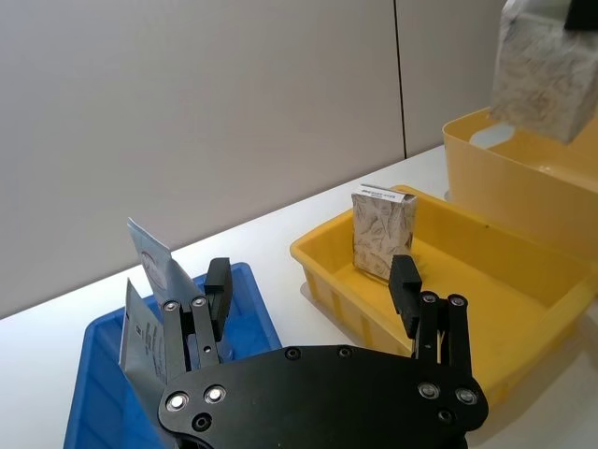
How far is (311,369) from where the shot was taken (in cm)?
11.9

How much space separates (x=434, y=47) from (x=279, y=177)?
35.6cm

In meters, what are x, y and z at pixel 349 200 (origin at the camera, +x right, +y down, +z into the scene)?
(0.090, -0.043, 0.641)

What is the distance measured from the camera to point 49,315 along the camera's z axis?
0.509m

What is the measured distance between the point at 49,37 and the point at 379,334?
47.3cm

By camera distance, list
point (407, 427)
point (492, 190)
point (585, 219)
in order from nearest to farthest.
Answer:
1. point (407, 427)
2. point (585, 219)
3. point (492, 190)

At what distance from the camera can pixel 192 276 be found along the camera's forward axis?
1.746 feet

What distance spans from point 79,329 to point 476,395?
0.507m

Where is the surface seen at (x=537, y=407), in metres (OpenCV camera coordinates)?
(0.205, 0.155, 0.311)

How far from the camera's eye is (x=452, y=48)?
65.6 centimetres

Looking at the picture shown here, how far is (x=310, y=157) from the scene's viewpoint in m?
0.635

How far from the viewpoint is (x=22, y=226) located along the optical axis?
1.559 feet

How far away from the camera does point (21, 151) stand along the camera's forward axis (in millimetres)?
440

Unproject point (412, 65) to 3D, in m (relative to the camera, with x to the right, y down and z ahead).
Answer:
(0.200, -0.279, 0.639)

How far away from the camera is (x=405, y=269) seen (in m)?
0.172

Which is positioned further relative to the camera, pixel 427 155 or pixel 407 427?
pixel 427 155

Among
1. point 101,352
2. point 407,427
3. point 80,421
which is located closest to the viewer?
point 407,427

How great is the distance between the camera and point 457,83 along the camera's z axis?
69.9cm

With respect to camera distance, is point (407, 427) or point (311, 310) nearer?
point (407, 427)

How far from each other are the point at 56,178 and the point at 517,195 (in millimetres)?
557

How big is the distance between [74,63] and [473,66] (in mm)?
664

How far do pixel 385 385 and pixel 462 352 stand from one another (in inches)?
1.74

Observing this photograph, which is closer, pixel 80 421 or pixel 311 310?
pixel 80 421
